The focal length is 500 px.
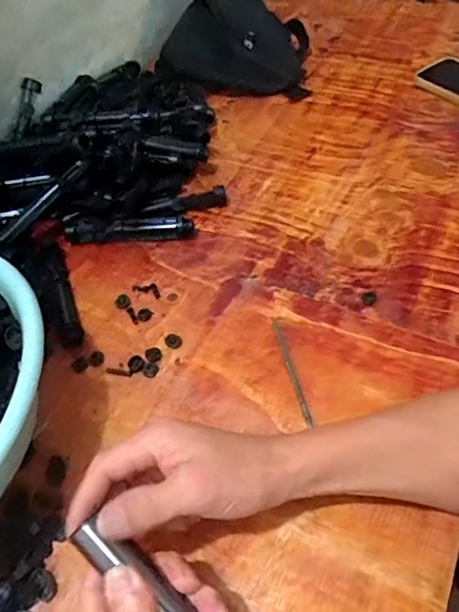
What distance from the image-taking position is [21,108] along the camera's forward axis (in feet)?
2.046

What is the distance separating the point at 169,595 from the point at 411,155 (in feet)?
1.798

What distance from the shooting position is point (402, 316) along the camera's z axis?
47.5 centimetres

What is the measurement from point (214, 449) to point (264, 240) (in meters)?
0.291

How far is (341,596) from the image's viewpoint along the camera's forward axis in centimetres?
34.1

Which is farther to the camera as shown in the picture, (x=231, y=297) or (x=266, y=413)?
(x=231, y=297)

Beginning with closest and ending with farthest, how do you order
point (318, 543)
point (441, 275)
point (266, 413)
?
1. point (318, 543)
2. point (266, 413)
3. point (441, 275)

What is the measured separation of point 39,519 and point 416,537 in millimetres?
280

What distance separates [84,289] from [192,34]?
436 millimetres

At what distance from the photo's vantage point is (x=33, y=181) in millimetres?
603

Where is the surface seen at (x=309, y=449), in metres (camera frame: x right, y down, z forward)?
(0.053, 0.095, 0.331)

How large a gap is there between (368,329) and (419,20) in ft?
2.112

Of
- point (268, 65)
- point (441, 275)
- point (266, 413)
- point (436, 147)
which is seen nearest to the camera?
point (266, 413)

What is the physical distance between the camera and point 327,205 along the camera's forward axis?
0.572m

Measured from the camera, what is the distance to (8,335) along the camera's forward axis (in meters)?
0.403

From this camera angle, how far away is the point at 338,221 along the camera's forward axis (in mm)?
559

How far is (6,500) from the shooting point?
396mm

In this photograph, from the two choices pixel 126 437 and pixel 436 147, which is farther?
pixel 436 147

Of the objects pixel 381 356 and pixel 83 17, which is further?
pixel 83 17

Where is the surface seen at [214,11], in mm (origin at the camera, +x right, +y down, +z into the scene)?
(-22, -430, 720)

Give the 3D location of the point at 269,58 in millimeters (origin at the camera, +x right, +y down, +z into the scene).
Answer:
(58, -357, 711)

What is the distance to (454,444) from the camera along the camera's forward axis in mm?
336
